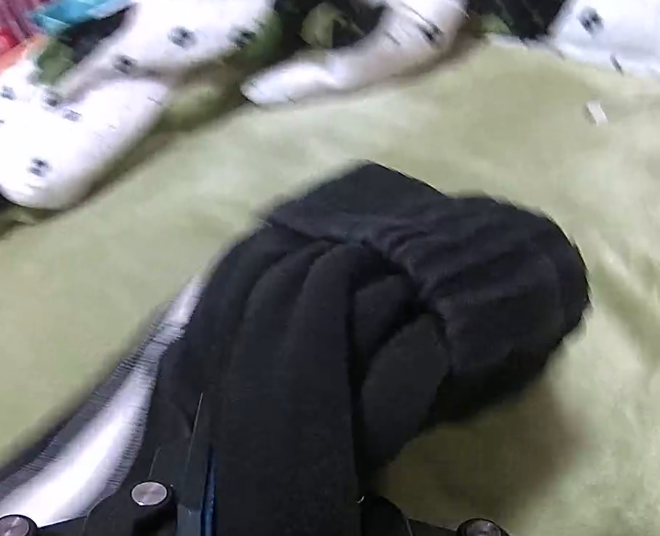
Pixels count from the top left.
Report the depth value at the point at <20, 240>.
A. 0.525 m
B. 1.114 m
A

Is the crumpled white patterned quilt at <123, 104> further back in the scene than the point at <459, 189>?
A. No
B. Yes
B

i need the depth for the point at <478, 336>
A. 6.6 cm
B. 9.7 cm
B

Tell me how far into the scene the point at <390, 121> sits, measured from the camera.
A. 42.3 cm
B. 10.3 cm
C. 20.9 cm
A

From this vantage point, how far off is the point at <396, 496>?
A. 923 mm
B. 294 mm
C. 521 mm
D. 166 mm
D

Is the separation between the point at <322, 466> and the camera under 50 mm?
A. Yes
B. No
B

